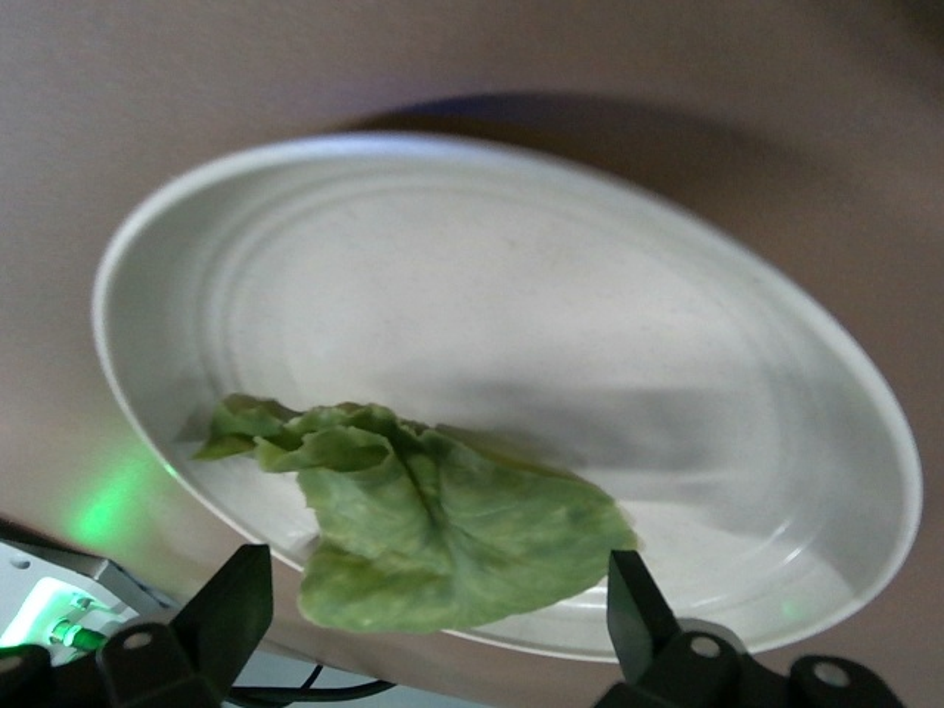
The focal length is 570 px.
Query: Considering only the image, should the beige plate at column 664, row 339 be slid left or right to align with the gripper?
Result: Left
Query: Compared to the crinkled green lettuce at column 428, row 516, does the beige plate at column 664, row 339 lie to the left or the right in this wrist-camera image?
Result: Right
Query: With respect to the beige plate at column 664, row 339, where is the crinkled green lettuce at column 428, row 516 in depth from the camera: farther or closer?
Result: Farther
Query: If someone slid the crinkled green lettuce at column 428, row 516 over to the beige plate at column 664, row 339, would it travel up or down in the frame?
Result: Up
